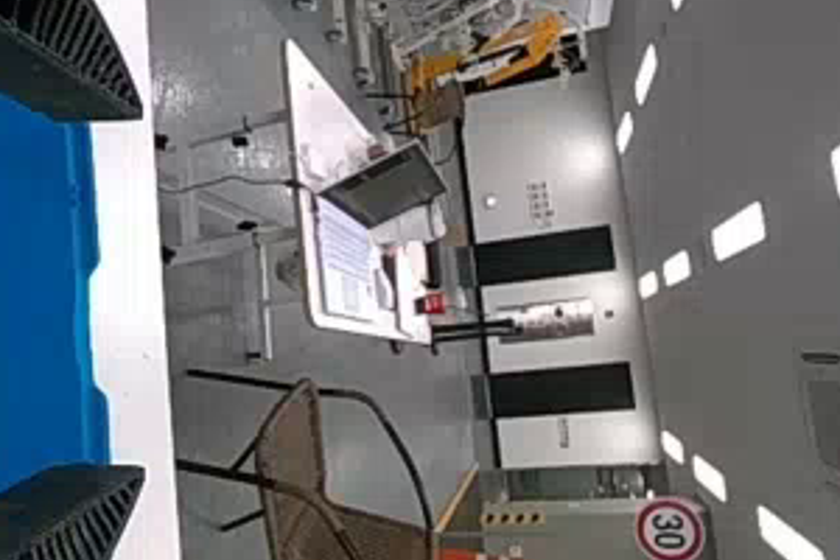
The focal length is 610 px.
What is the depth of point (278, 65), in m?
3.140
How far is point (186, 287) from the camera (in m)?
2.040
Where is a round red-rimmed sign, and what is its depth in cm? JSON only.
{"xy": [670, 530], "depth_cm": 431.1}
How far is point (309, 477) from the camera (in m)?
1.771
